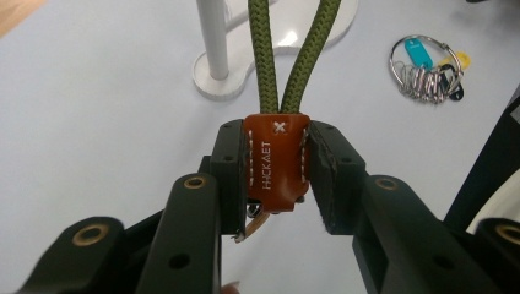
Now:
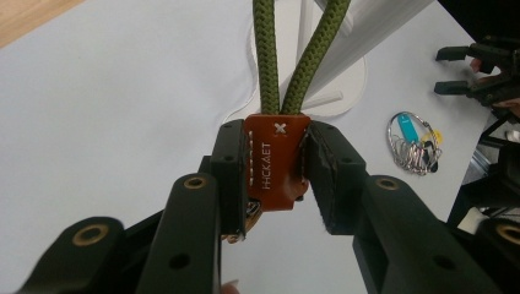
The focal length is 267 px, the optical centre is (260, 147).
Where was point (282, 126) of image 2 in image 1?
moved
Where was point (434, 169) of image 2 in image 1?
[458, 97]
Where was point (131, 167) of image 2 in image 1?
[115, 108]
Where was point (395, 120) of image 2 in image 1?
[400, 46]
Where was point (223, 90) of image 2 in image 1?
[198, 34]
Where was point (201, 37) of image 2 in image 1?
out of view
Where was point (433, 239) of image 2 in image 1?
on the gripper
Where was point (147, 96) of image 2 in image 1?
[128, 47]
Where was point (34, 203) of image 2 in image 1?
[41, 139]
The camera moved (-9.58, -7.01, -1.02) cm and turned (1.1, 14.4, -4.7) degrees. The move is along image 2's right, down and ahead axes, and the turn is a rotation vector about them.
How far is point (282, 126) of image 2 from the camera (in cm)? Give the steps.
Match in image 1: it moved, so can't triangulate
Depth ≈ 9.7 cm
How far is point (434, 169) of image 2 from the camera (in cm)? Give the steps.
Match in image 1: (458, 97)
Lens distortion: small
Without the rotation = (458, 97) rotated by (-1.1, -14.4, 4.7) degrees = (371, 120)
Parallax in x = 371 - 434 = -63 px
Pixels from centre = 371 - 260 = 111 px
Depth = (focal length × move right - pixels from centre × move ahead) / parallax = (267 × (-9.58) - 111 × (-1.02)) / (-63) = (-2557.86 - (-113.22)) / (-63) = -2444.64 / (-63) = 38.8 cm
